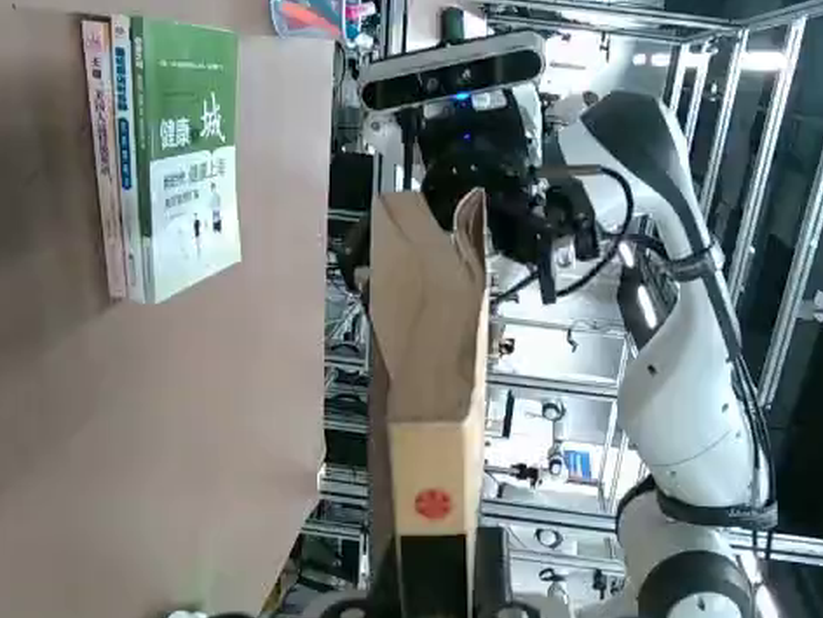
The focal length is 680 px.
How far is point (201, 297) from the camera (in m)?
0.78
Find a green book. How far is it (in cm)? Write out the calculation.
Pixel: (183, 65)
Edges: (183, 26), (188, 286)
Size in pixels = sqrt((188 - 183)^2 + (286 - 26)^2) = 260 px
Physical size: about 23.5 cm
Distance = focal length * physical size / size in pixels = 680 * 23.5 / 260 = 61.5 cm
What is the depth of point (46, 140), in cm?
50.0
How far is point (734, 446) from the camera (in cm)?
57.1
